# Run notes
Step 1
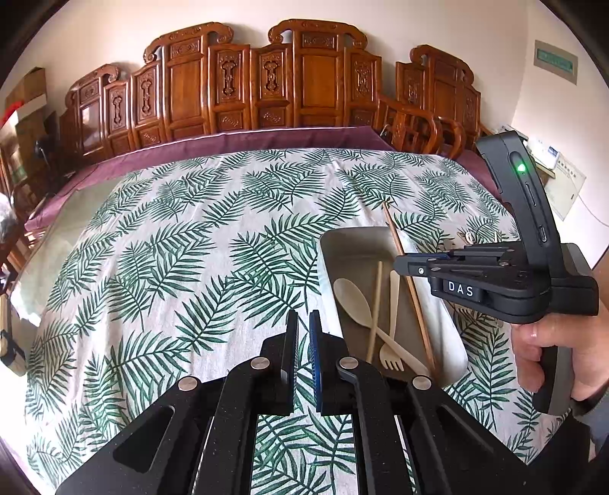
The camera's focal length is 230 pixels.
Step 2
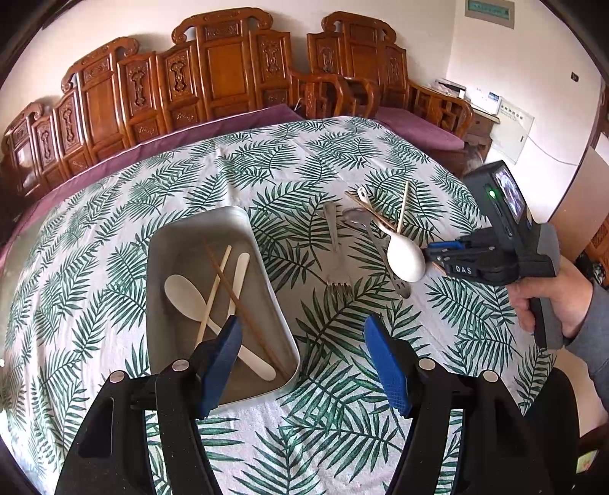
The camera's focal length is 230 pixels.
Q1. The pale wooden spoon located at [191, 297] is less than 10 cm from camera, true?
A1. No

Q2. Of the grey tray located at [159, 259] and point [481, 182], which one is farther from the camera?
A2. The farther one is the grey tray located at [159, 259].

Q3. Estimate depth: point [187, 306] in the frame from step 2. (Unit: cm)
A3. About 22.2 cm.

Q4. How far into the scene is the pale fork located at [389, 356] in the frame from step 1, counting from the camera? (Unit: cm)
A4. 22.6 cm.

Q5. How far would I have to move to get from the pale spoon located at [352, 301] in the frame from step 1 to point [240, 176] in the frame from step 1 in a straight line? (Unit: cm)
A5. 37.2 cm or so.

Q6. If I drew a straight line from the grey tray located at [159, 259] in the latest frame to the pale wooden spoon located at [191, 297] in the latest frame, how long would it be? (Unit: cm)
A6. Roughly 6.2 cm.

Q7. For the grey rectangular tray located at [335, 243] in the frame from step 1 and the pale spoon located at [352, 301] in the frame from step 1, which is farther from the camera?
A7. The grey rectangular tray lies farther out.

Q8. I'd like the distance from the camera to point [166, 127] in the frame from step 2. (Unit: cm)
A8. I'd say 90.3 cm.

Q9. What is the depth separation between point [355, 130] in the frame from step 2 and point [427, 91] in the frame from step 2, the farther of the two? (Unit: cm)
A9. About 43.4 cm.

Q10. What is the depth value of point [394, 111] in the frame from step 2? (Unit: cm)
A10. It's about 107.9 cm away.

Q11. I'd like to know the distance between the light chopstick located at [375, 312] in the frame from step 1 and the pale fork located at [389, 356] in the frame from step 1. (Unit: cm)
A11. The distance is about 5.9 cm.

